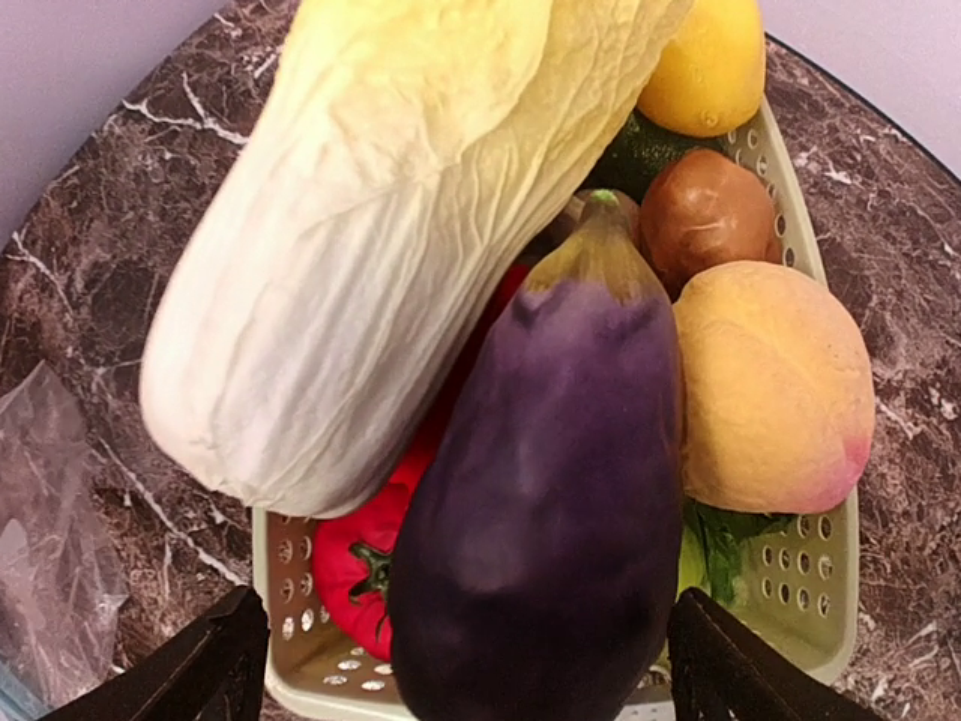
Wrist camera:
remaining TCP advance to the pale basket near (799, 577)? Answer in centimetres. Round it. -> 5 centimetres
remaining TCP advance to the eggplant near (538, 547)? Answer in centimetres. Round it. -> 1 centimetre
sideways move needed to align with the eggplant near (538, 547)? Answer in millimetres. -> Right 14 millimetres
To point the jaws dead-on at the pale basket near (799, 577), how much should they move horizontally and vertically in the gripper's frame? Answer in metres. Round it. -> Right 0.13 metres, down 0.06 metres
